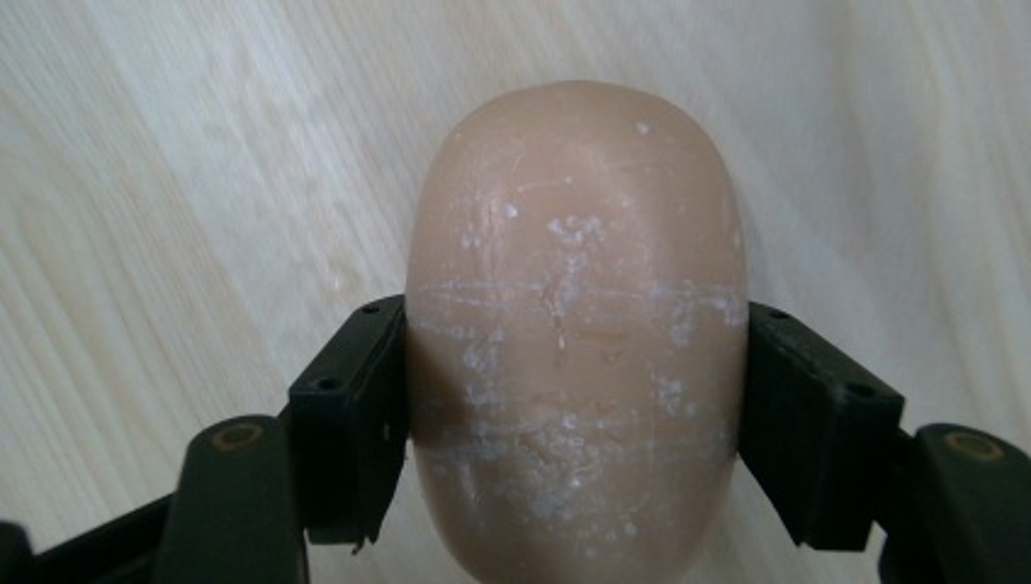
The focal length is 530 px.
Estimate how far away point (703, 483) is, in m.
0.076
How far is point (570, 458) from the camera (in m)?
0.070
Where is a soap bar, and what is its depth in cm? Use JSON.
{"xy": [577, 295], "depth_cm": 6.8}
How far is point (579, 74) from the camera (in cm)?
11.4
